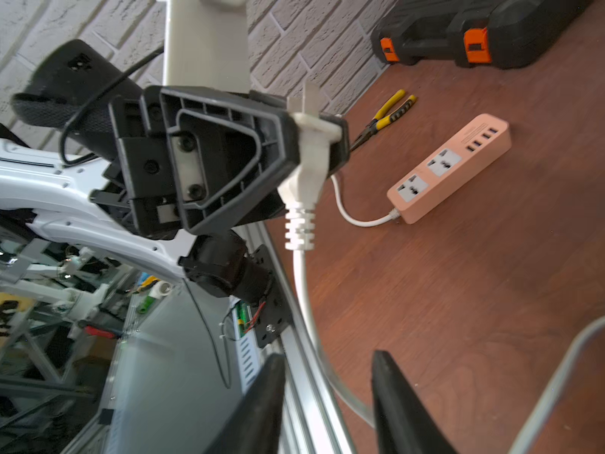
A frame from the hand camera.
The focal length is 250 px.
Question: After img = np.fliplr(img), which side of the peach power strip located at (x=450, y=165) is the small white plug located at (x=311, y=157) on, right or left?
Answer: right

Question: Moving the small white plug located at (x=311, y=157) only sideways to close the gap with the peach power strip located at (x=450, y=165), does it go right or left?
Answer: right

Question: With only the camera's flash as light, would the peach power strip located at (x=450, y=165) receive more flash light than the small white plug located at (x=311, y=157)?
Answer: no

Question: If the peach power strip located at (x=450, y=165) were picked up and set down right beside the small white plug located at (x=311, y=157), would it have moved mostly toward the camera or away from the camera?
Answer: toward the camera

